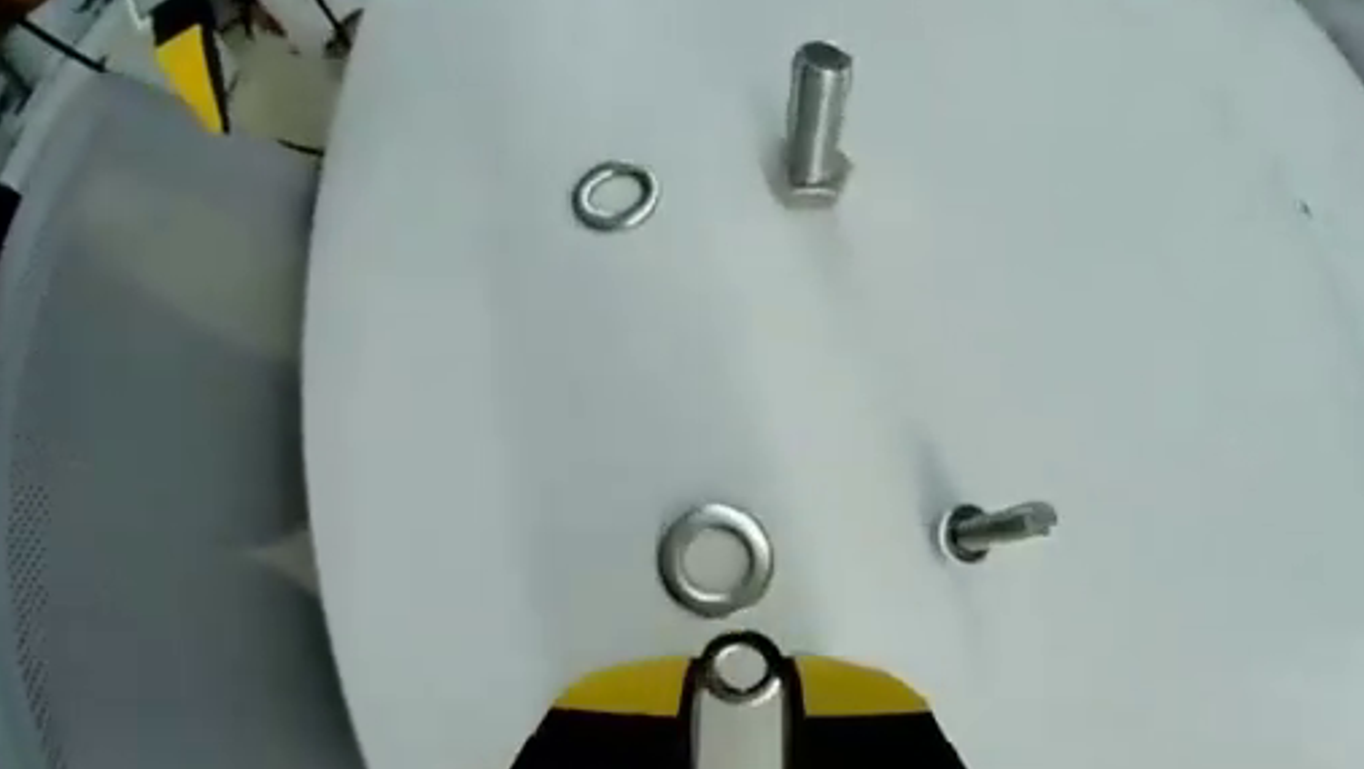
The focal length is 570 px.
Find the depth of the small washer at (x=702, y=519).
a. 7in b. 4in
a
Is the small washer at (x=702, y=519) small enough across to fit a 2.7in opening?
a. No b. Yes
b
